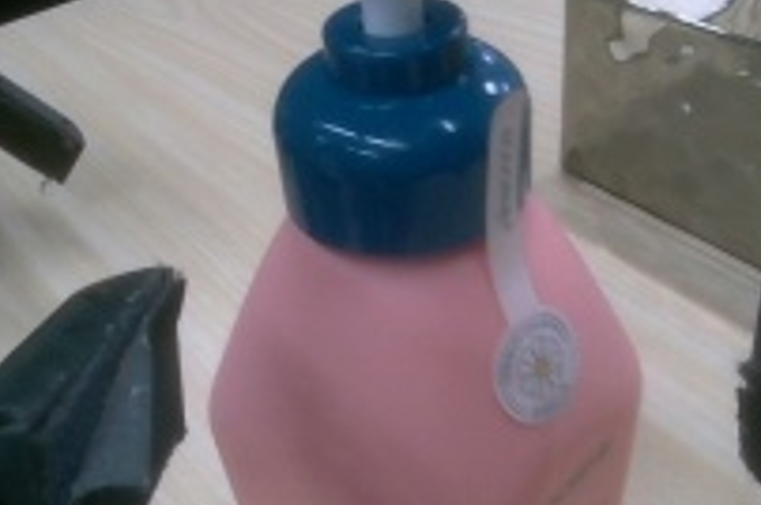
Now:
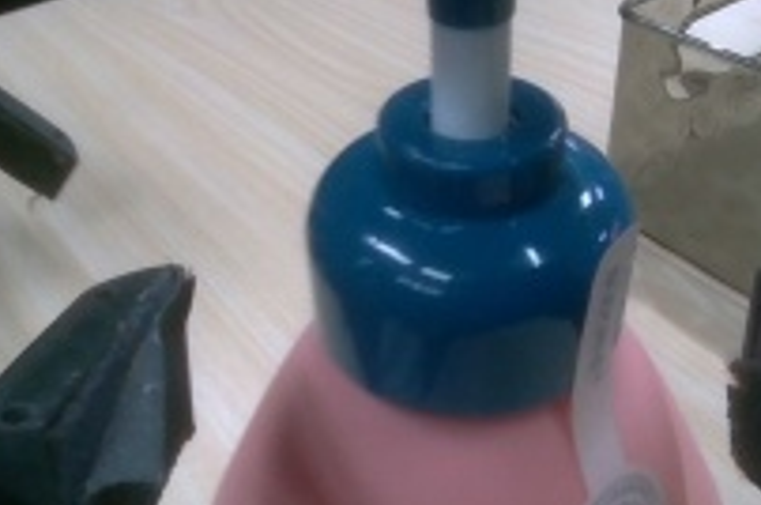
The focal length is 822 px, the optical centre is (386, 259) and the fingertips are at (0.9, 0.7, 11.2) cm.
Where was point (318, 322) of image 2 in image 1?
[289, 203]
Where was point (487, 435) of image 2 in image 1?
[424, 274]
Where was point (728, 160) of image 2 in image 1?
[674, 116]
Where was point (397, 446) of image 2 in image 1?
[355, 291]
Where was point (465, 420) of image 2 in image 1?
[405, 263]
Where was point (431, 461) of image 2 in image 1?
[381, 300]
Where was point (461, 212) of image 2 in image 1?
[392, 93]
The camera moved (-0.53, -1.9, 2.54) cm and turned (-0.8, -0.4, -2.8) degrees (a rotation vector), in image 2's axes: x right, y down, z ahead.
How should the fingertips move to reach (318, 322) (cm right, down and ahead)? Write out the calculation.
Match in image 1: (289, 203)
Lens distortion: small
Corrected for the turn = (289, 203) rotated by (0.8, 0.4, 2.8) degrees = (298, 187)
Shift in y = 187 − 322 = -135 px
Pixels from centre = 187 − 259 = -72 px
Depth = (focal length × move down − pixels from centre × move ahead) ÷ shift = (822 × (-1.9) − (-72) × 2.54) ÷ (-135) = (-1561.8 − (-182.88)) ÷ (-135) = -1378.92 ÷ (-135) = 10.2 cm
Right of the camera = (x − centre x) × depth ÷ focal length = (318 − 386) × 10.2 ÷ 822 = -0.8 cm
Down from the camera = (y − centre y) × depth ÷ focal length = (322 − 259) × 10.2 ÷ 822 = 0.8 cm
Offset = (right, down, depth) − fingertips = (-0.8, 0.8, 10.2) − (0.9, 0.7, 11.2) = (-1.7, 0.1, -1.0) cm
Between the fingers? yes
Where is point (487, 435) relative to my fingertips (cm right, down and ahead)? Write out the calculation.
Match in image 1: (424, 274)
Lens distortion: small
Corrected for the turn = (424, 274) rotated by (0.8, 0.4, 2.8) degrees = (429, 265)
Shift in y = 265 − 435 = -170 px
Pixels from centre = 265 − 259 = 6 px
Depth = (focal length × move down − pixels from centre × move ahead) ÷ shift = (822 × (-1.9) − 6 × 2.54) ÷ (-170) = (-1561.8 − 15.24) ÷ (-170) = -1577.04 ÷ (-170) = 9.3 cm
Right of the camera = (x − centre x) × depth ÷ focal length = (487 − 386) × 9.3 ÷ 822 = 1.1 cm
Down from the camera = (y − centre y) × depth ÷ focal length = (435 − 259) × 9.3 ÷ 822 = 2.0 cm
Offset = (right, down, depth) − fingertips = (1.1, 2.0, 9.3) − (0.9, 0.7, 11.2) = (0.2, 1.3, -1.9) cm
Between the fingers? yes
